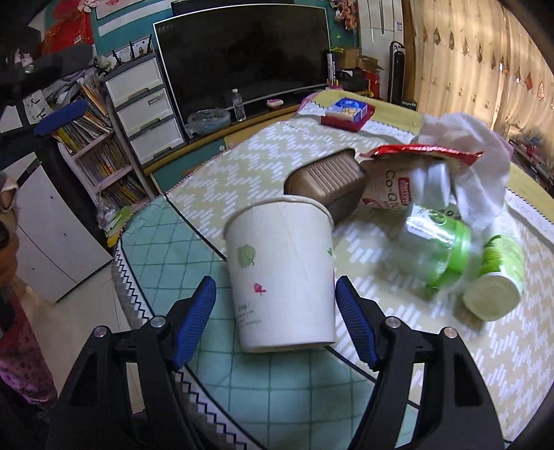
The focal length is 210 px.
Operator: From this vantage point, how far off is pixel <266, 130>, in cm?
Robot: Approximately 31.2cm.
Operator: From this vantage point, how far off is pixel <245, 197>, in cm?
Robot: Approximately 22.5cm.
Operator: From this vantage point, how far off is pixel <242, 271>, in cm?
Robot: Approximately 10.9cm.
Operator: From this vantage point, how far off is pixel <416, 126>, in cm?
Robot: Approximately 28.5cm.
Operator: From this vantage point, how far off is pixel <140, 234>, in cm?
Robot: Approximately 21.2cm.
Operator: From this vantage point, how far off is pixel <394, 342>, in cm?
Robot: Approximately 6.0cm.
